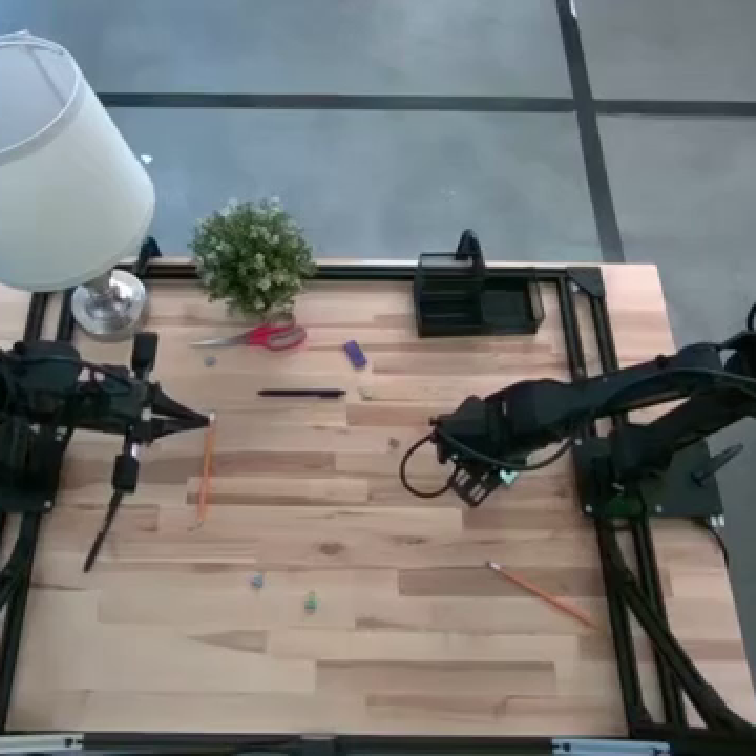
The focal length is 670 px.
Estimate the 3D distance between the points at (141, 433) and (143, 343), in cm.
10.7
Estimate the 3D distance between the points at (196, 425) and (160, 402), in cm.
5.2
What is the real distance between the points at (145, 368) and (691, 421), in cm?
65.4
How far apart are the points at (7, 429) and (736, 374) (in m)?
0.898
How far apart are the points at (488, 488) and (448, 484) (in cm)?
5.4
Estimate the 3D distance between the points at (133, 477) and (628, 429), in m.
0.649
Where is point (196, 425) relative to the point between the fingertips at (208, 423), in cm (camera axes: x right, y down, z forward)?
-1.3, 0.2, -1.3
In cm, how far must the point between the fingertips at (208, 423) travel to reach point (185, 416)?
3.0
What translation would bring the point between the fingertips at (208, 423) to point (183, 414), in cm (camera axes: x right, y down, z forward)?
-2.8, -1.1, -1.7
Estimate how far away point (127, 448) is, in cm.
78.0
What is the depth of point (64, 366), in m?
0.691
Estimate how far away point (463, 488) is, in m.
0.923
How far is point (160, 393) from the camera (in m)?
0.785
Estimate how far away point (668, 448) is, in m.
0.847
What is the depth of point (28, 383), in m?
0.675
